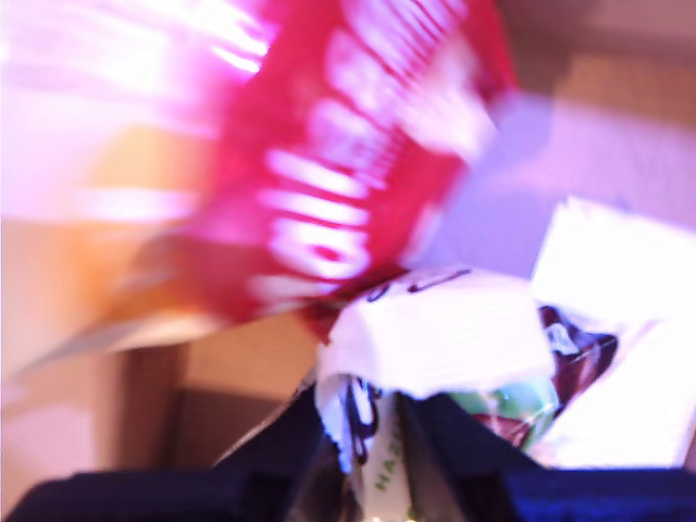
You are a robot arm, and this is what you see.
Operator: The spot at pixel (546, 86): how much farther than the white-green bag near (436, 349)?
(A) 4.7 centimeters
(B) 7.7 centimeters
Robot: B
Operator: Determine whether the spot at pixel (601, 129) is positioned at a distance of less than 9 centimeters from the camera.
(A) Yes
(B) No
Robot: B
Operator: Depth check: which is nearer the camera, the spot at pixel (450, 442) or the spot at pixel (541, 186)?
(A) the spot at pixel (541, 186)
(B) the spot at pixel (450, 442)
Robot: B
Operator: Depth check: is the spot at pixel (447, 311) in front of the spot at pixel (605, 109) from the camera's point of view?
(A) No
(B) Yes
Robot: B
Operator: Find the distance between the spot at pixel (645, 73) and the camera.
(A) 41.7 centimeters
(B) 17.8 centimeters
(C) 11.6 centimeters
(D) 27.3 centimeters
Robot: B
